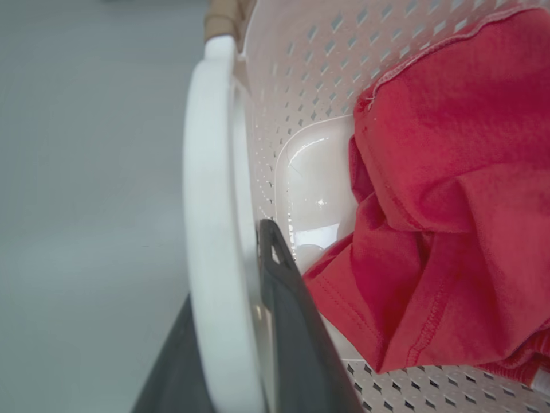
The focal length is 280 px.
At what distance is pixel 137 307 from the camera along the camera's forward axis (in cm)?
31.9

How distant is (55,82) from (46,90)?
0.02m

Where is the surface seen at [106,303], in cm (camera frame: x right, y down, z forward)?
(-21.0, 12.1, 32.4)

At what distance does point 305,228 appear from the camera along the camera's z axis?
21.4cm

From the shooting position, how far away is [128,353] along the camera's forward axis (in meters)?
0.30

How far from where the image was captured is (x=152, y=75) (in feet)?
1.17

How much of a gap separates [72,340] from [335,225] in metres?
0.35

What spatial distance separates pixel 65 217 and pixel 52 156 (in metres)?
0.08

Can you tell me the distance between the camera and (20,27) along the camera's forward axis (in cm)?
33.8

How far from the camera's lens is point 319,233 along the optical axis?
0.21 meters

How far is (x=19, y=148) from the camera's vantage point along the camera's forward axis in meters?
0.33

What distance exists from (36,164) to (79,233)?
10.7cm

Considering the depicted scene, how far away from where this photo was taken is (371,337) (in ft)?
0.58

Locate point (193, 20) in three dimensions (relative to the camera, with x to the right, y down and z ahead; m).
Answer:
(-0.107, -0.246, 0.367)

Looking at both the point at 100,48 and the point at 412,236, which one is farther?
the point at 100,48

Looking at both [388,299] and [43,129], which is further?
[43,129]

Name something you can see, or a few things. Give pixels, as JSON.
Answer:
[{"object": "soft red garment", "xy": [470, 189]}]
